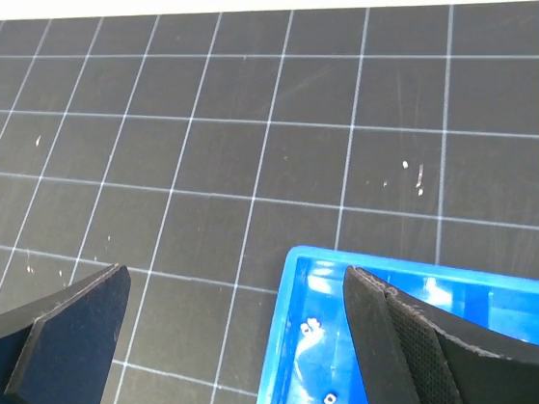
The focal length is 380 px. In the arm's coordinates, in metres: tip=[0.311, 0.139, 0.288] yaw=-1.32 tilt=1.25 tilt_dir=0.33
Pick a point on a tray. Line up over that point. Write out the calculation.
Tray: at (310, 390)
Going straight down, the gripper lands at: (288, 330)
Offset right in the image ≈ 0.013 m
Offset up in the image ≈ -0.052 m
Image right, in the arm's axes = (cos(yaw), sin(yaw)) = (cos(-1.32), sin(-1.32)) = (0.248, -0.969)
Image up, in the arm's axes = (-sin(yaw), cos(yaw)) = (0.969, 0.248)
Move = offset right × image right + offset up × image up = 0.013 × (0.248, -0.969) + (-0.052) × (0.969, 0.248) = (-0.047, -0.025) m
New position = tip + move = (0.311, 0.139) + (-0.047, -0.025) = (0.264, 0.114) m
Distance to move = √((-0.047)² + (-0.025)²) = 0.053 m
Lined up before moving (within 0.02 m)? 0.053 ≥ 0.02, so no
